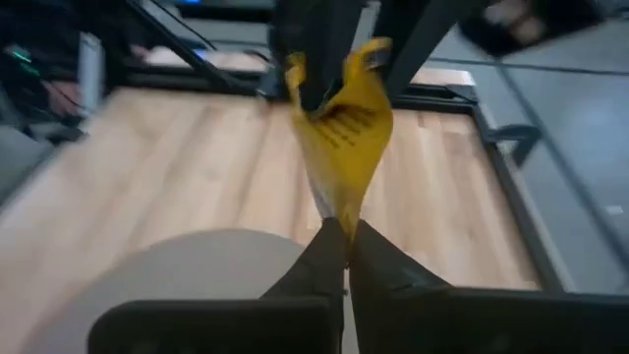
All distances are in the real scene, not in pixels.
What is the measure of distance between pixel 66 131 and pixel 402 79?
641 millimetres

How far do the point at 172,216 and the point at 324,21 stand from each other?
0.408m

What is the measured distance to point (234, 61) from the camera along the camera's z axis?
29.69 inches

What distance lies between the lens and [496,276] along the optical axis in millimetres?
394

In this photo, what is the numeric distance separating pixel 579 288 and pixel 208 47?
5.319 feet

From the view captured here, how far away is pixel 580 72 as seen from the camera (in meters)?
2.565

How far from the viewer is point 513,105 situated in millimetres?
2206

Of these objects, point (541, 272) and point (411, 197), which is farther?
point (411, 197)

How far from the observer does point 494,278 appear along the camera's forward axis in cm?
39.2

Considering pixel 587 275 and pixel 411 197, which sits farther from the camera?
pixel 587 275

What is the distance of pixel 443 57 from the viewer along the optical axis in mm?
2703

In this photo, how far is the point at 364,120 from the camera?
110mm

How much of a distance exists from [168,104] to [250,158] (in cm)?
23.9

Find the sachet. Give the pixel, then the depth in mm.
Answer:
[337,208], 106 mm

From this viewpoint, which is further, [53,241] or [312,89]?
[53,241]

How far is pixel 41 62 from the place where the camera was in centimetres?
68.0

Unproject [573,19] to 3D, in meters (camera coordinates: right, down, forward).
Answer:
(0.114, -0.070, 0.138)

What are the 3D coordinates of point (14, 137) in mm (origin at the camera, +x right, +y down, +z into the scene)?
(-515, -73, 546)
